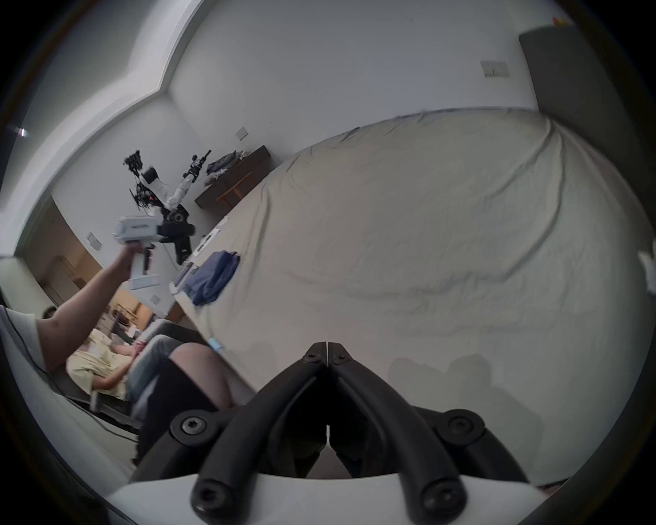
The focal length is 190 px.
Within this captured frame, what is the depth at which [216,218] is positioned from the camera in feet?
7.166

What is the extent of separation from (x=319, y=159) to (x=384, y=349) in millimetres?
1088

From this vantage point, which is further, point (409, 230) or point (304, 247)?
point (304, 247)

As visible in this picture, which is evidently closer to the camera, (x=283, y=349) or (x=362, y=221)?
(x=283, y=349)

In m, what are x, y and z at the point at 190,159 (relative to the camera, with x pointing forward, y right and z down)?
(1.833, -1.756, -1.319)

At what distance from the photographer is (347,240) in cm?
42.3

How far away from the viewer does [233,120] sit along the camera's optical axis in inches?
57.41

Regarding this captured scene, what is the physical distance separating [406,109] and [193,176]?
1.658 meters

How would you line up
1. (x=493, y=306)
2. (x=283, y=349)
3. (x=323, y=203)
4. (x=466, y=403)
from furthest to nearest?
1. (x=323, y=203)
2. (x=283, y=349)
3. (x=493, y=306)
4. (x=466, y=403)

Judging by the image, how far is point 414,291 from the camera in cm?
26.9

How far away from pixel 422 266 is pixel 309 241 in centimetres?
28.7

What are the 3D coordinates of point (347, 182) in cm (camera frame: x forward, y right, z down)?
(63.3, 6.7, -28.0)

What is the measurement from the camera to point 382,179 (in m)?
0.532

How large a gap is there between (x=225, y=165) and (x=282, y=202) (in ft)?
4.318

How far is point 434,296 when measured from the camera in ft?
0.811

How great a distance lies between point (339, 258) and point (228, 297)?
0.356 metres

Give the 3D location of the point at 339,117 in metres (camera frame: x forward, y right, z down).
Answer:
(1.165, 0.081, -1.067)

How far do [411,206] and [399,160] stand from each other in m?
0.290

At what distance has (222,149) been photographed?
184.5 cm

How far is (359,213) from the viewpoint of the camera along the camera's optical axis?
1.539 feet

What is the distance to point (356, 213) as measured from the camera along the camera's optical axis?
47.4 centimetres

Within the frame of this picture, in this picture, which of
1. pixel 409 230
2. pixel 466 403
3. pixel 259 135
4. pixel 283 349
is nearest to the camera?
pixel 466 403

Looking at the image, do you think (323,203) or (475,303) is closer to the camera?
(475,303)
